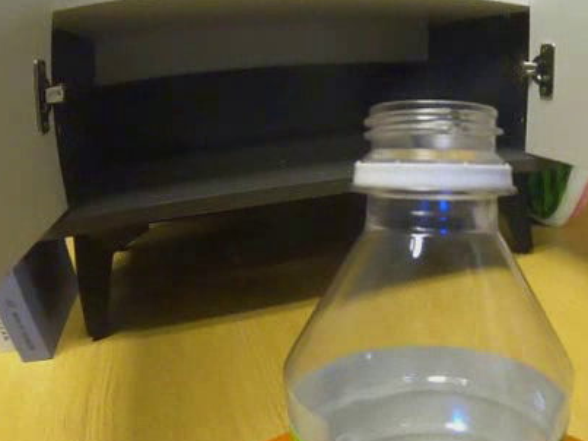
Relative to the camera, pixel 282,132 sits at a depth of 63.5 centimetres.
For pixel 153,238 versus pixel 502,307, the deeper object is pixel 153,238.
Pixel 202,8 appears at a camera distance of 40.7 centimetres.
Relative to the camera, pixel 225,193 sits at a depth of 39.5 centimetres.
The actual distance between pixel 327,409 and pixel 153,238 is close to 58.0 centimetres.
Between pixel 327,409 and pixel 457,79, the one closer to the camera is pixel 327,409.
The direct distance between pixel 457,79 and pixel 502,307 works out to 54.5 centimetres.
